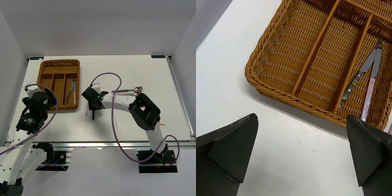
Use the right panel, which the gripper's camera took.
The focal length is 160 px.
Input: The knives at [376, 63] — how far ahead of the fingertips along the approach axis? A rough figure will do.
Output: 0.24 m more.
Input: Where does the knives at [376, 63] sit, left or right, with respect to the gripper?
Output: I'd say right.
